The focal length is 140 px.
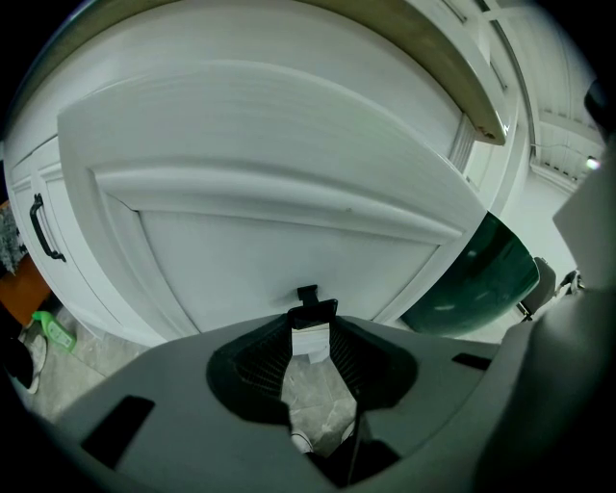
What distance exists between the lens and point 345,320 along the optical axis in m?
0.089

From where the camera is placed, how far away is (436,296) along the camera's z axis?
0.517 meters
